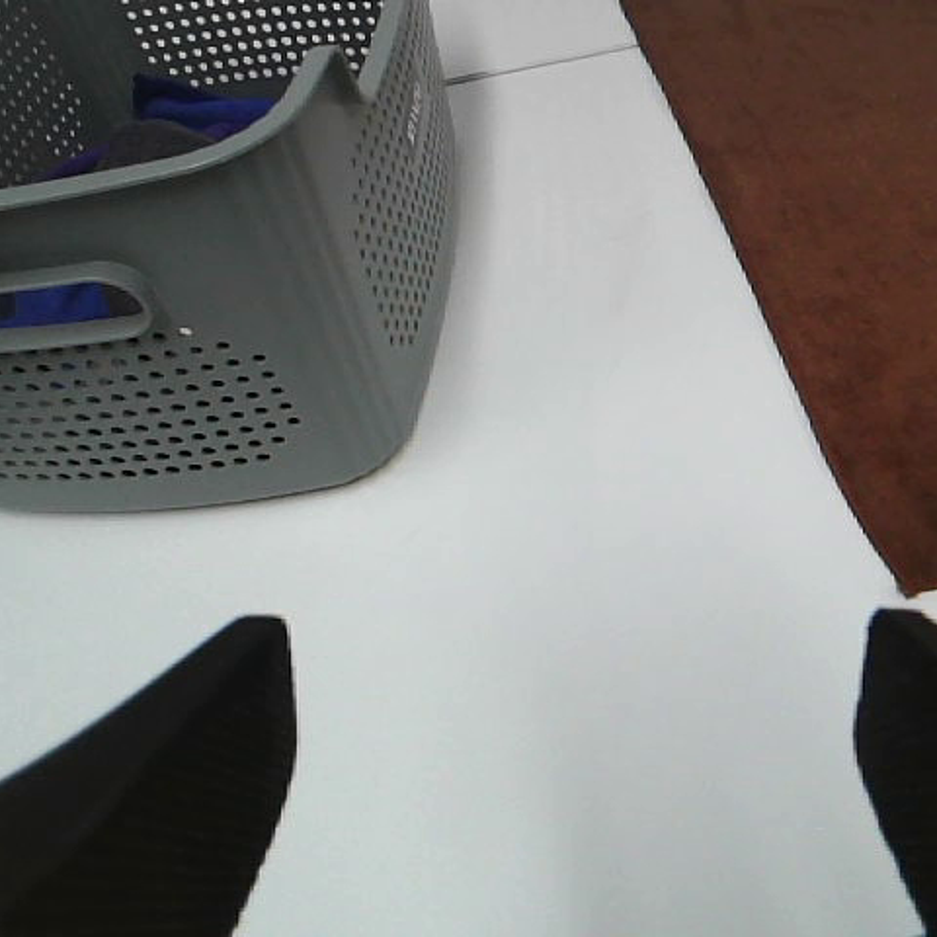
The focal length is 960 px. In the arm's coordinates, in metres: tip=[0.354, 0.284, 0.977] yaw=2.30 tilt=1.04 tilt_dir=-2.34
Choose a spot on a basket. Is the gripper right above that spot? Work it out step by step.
Basket: at (280, 254)
Spot straight below the gripper: below the image
Error right in the image: about -0.119 m
Error up in the image: about 0.220 m
Image right, in the arm's axes = (cos(yaw), sin(yaw)) = (cos(2.30), sin(2.30)) = (-0.666, 0.746)
Image up, in the arm's axes = (-sin(yaw), cos(yaw)) = (-0.746, -0.666)
Move = error right * image right + error up * image up = -0.119 * (-0.666, 0.746) + 0.220 * (-0.746, -0.666) = (-0.085, -0.235) m
Target = tip + move = (0.354, 0.284) + (-0.085, -0.235) = (0.269, 0.049) m
Distance to move = sqrt((-0.085)^2 + (-0.235)^2) = 0.250 m
Lined up (within 0.02 m)? 0.250 >= 0.02, so no
